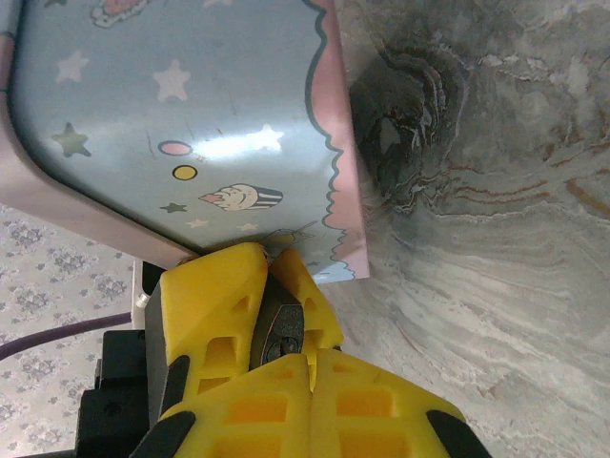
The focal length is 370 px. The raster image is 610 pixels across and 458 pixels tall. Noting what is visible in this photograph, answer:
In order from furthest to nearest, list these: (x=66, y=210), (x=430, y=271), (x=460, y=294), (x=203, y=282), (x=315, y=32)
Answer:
1. (x=430, y=271)
2. (x=460, y=294)
3. (x=203, y=282)
4. (x=66, y=210)
5. (x=315, y=32)

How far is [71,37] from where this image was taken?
6.5 centimetres

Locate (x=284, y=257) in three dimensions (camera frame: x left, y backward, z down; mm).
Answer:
(7, -127, 9)

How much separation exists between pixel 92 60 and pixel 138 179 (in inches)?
0.96

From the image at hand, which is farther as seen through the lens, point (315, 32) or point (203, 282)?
point (203, 282)

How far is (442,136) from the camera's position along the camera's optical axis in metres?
0.152

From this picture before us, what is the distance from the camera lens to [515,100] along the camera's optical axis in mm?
115

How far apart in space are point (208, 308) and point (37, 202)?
0.164 ft

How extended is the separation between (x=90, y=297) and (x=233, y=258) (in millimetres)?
673

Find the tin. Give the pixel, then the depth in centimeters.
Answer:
(172, 95), 6.6 centimeters

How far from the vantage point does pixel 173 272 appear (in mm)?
121

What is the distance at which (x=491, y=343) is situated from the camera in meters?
0.142

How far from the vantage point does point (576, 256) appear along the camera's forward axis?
103 millimetres

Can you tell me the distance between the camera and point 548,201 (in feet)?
0.356

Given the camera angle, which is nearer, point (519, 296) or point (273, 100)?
point (273, 100)

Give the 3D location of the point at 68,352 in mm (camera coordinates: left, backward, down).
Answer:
(419, -648, 216)

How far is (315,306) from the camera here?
0.124 m

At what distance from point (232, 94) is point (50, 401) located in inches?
30.59
